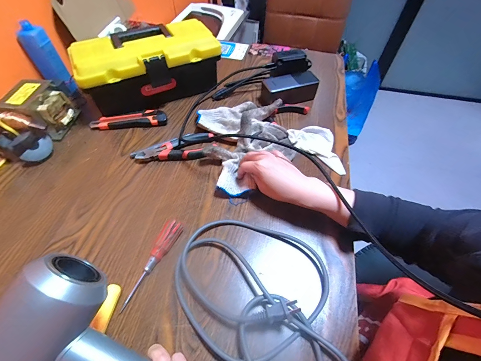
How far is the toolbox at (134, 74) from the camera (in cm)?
55.9
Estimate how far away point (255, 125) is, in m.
0.48
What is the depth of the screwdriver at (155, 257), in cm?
36.8
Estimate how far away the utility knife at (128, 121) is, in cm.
53.7
